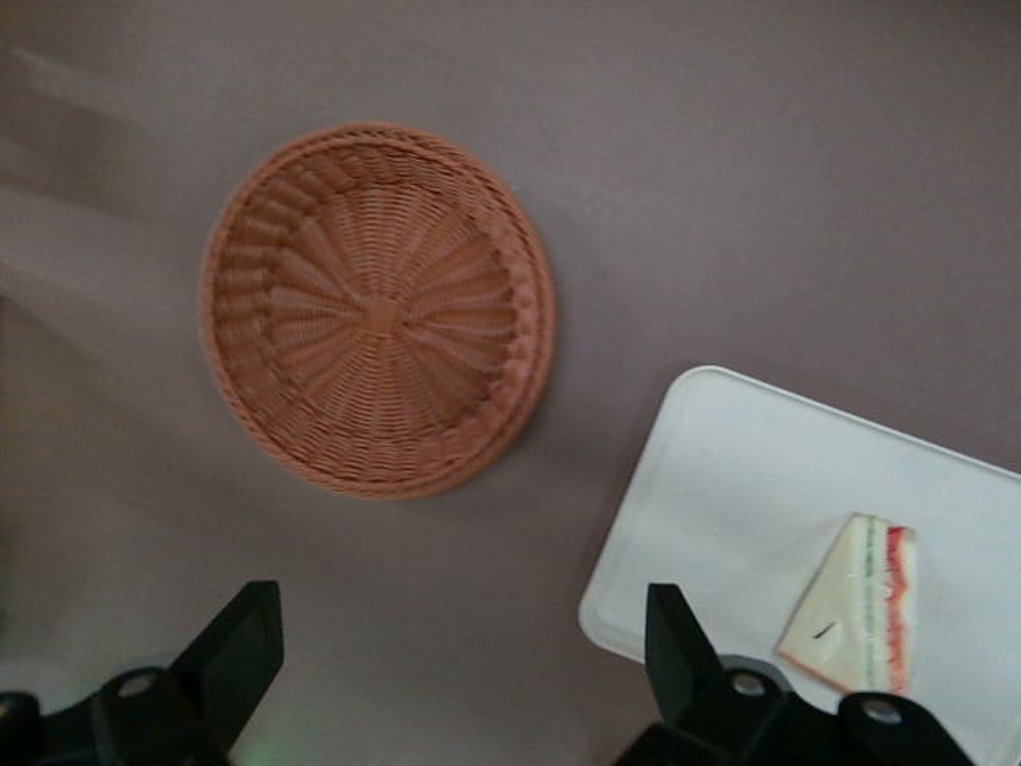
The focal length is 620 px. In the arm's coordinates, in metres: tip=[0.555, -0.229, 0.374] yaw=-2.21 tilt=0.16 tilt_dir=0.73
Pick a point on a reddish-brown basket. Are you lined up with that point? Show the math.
Reddish-brown basket: at (378, 311)
Where the gripper would land: (566, 395)
Gap right in the image ≈ -0.157 m
Gap up in the image ≈ 0.072 m
Image right, in the arm's axes = (cos(yaw), sin(yaw)) = (cos(-2.21), sin(-2.21)) = (-0.597, -0.803)
Image up, in the arm's axes = (-sin(yaw), cos(yaw)) = (0.803, -0.597)
Move = gap right × image right + gap up × image up = -0.157 × (-0.597, -0.803) + 0.072 × (0.803, -0.597) = (0.152, 0.083) m
Target = tip + move = (0.555, -0.229) + (0.152, 0.083) = (0.707, -0.146) m
Distance to move = √(0.152² + 0.083²) = 0.173 m
Lined up (within 0.02 m)? 0.173 ≥ 0.02, so no
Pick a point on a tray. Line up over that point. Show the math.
Tray: at (750, 481)
Where the gripper would land: (566, 395)
Gap right in the image ≈ 0.151 m
Gap up in the image ≈ -0.069 m
Image right, in the arm's axes = (cos(yaw), sin(yaw)) = (cos(-2.21), sin(-2.21)) = (-0.597, -0.803)
Image up, in the arm's axes = (-sin(yaw), cos(yaw)) = (0.803, -0.597)
Move = gap right × image right + gap up × image up = 0.151 × (-0.597, -0.803) + (-0.069) × (0.803, -0.597) = (-0.146, -0.080) m
Target = tip + move = (0.555, -0.229) + (-0.146, -0.080) = (0.409, -0.309) m
Distance to move = √((-0.146)² + (-0.080)²) = 0.166 m
Lined up before moving (within 0.02 m)? 0.166 ≥ 0.02, so no
